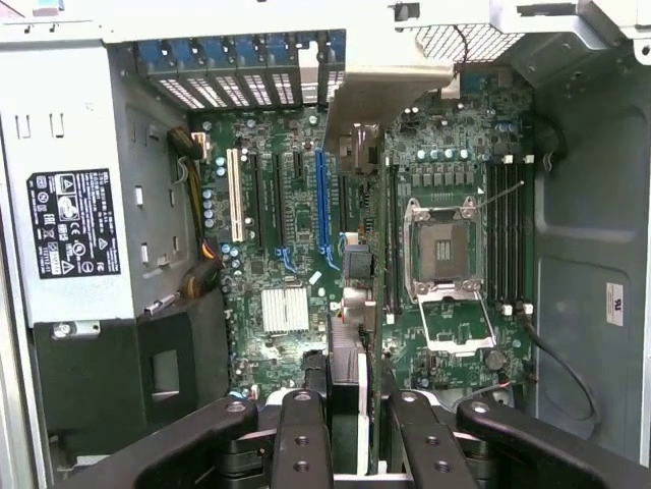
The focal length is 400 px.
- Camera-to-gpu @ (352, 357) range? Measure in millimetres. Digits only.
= 130
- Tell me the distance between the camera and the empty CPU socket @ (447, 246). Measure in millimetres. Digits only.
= 391
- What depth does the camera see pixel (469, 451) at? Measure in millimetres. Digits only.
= 98
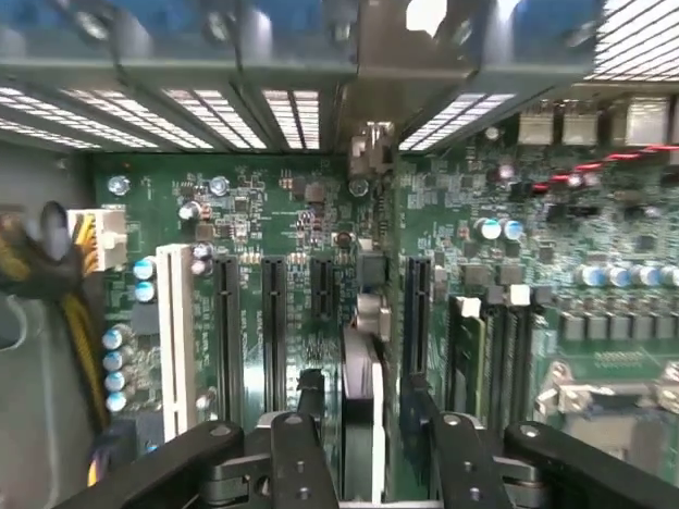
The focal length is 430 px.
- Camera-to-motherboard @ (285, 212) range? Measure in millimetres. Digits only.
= 182
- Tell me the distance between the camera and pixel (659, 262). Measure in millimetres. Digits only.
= 190
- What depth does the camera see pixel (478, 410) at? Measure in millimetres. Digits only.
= 177
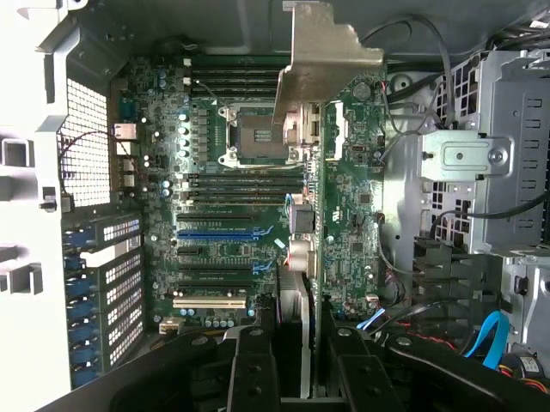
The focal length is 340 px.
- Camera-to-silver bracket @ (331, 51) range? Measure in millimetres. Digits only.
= 88
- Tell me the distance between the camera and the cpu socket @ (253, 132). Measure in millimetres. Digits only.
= 391
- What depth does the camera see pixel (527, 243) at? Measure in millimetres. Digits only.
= 324
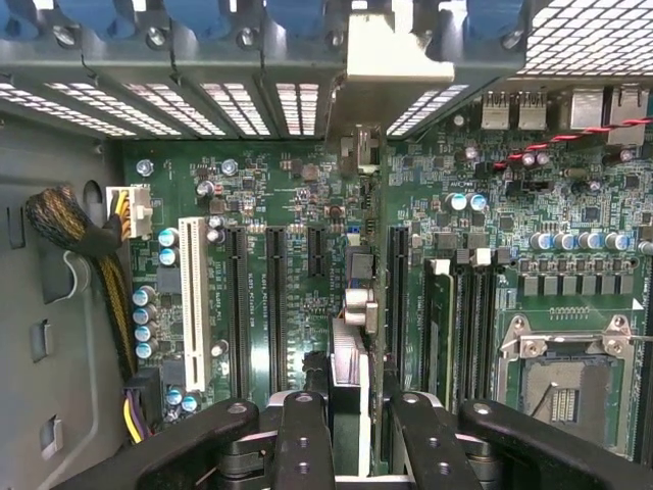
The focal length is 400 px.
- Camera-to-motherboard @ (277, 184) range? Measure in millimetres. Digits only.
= 201
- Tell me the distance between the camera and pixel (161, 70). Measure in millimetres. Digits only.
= 95
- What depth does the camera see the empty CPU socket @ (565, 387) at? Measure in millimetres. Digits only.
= 217
